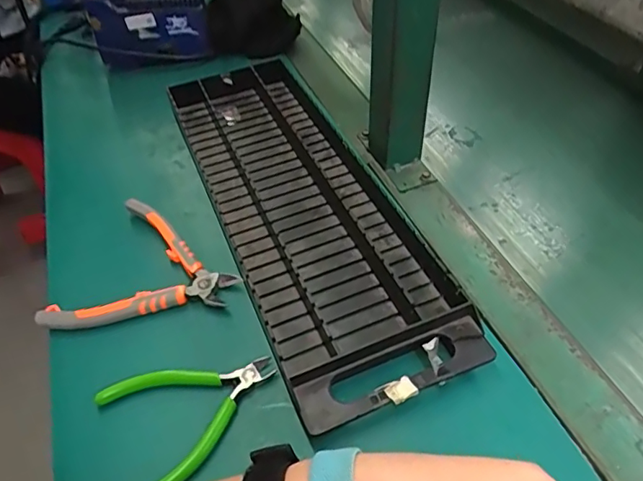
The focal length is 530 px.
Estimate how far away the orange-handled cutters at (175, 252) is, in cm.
43.0
